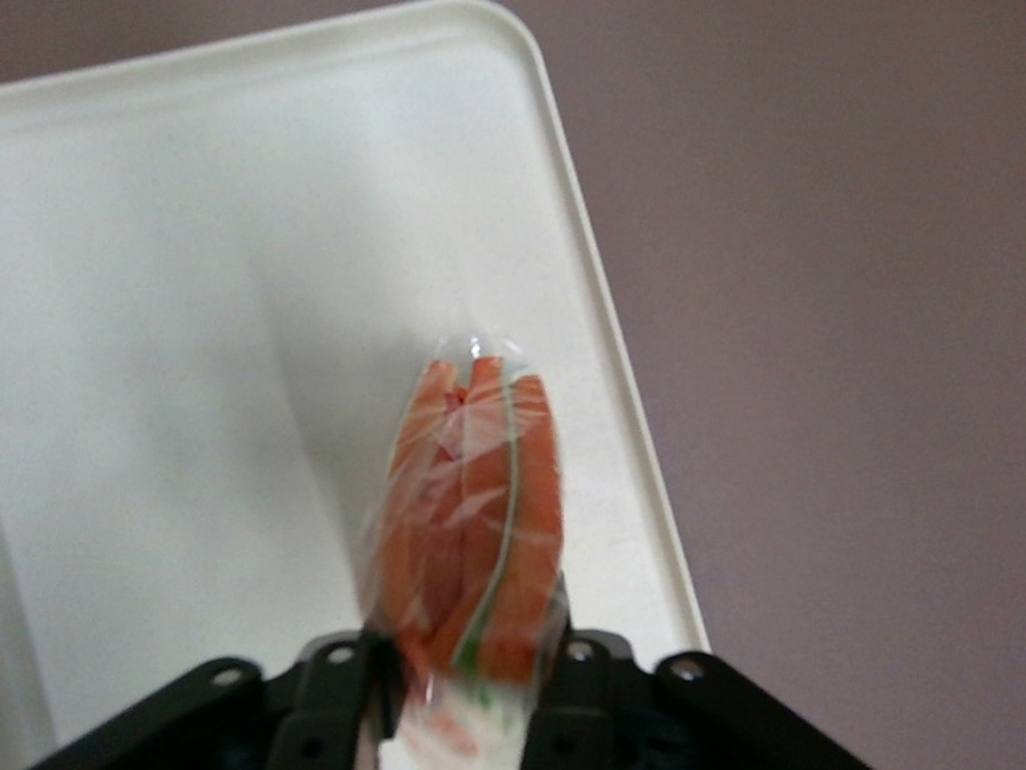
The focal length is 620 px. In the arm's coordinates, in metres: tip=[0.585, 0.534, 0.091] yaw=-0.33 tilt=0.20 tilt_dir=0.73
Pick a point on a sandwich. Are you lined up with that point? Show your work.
Sandwich: at (475, 514)
Where the gripper would land: (481, 598)
Gap right in the picture ≈ -0.001 m
Gap up in the picture ≈ 0.025 m
Picture right, in the arm's axes = (cos(yaw), sin(yaw)) = (cos(-0.33), sin(-0.33)) = (0.946, -0.324)
Picture up, in the arm's axes = (-sin(yaw), cos(yaw)) = (0.324, 0.946)
Move = gap right × picture right + gap up × picture up = -0.001 × (0.946, -0.324) + 0.025 × (0.324, 0.946) = (0.007, 0.024) m
New position = tip + move = (0.585, 0.534) + (0.007, 0.024) = (0.592, 0.558) m
Distance to move = √(0.007² + 0.024²) = 0.025 m
Lined up (within 0.02 m)? 0.025 ≥ 0.02, so no
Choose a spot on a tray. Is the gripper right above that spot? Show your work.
Tray: at (193, 321)
Where the gripper would land: (481, 598)
Gap right in the picture ≈ -0.110 m
Gap up in the picture ≈ 0.086 m
Picture right, in the arm's axes = (cos(yaw), sin(yaw)) = (cos(-0.33), sin(-0.33)) = (0.946, -0.324)
Picture up, in the arm's axes = (-sin(yaw), cos(yaw)) = (0.324, 0.946)
Move = gap right × picture right + gap up × picture up = -0.110 × (0.946, -0.324) + 0.086 × (0.324, 0.946) = (-0.076, 0.117) m
New position = tip + move = (0.585, 0.534) + (-0.076, 0.117) = (0.509, 0.651) m
Distance to move = √((-0.076)² + 0.117²) = 0.140 m
Lined up (within 0.02 m)? 0.140 ≥ 0.02, so no
